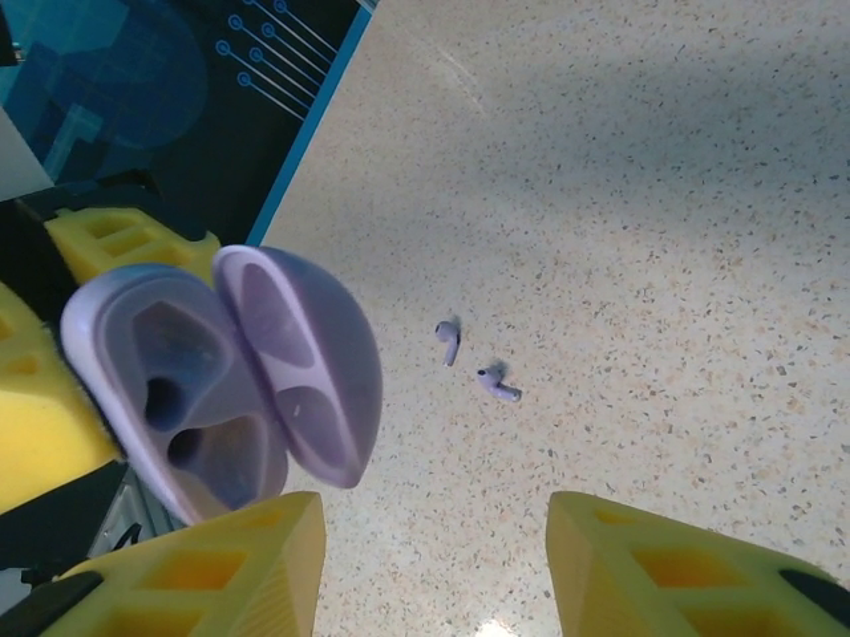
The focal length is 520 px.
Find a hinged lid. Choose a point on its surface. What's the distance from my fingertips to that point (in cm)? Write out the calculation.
Where the fingertips would meet: at (434, 516), depth ≈ 9.3 cm
Hinged lid: at (298, 366), depth ≈ 9.1 cm
Forward = object depth − fingertip depth = 9.1 − 9.3 = -0.2 cm
Right of the fingertips ≈ -2.4 cm
Down from the fingertips ≈ -2.7 cm
Total distance = √(forward² + right² + down²) = √((-0.2)² + (-2.4)² + (-2.7)²) = 3.6 cm
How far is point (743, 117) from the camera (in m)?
0.289
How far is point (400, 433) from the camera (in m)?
0.392
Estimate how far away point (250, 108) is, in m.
0.714
